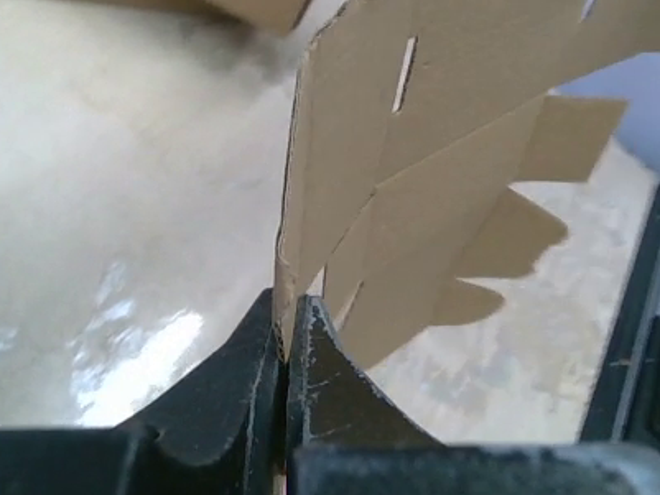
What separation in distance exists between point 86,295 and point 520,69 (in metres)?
0.287

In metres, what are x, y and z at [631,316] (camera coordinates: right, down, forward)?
(0.278, 0.063, 0.597)

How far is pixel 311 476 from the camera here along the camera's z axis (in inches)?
1.33

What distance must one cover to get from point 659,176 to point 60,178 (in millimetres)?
658

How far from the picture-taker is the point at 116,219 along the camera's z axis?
0.422 meters

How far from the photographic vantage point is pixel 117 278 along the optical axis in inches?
15.87

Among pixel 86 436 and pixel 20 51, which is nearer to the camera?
pixel 86 436

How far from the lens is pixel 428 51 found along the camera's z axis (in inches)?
7.05

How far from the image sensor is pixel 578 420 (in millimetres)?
507

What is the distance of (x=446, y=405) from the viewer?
1.517 ft

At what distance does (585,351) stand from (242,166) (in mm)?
325

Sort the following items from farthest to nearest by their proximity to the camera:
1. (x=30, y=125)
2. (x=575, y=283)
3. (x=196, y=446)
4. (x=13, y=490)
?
1. (x=575, y=283)
2. (x=30, y=125)
3. (x=196, y=446)
4. (x=13, y=490)

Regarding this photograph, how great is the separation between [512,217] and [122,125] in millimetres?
284

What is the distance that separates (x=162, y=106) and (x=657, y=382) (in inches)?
18.51

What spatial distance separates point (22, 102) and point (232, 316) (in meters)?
0.209

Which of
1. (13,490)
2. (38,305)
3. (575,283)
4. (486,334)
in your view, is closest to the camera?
(13,490)

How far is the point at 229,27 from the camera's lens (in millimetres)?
560

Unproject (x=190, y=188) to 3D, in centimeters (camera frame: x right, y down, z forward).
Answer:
(-10.0, -4.3, 45.9)

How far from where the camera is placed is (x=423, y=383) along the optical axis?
1.518ft

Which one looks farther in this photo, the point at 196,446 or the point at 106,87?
the point at 106,87

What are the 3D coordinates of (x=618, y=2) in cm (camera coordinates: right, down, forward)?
(10.6, -9.0, 22.8)

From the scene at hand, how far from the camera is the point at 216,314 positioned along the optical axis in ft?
1.379

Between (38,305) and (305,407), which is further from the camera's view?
(38,305)
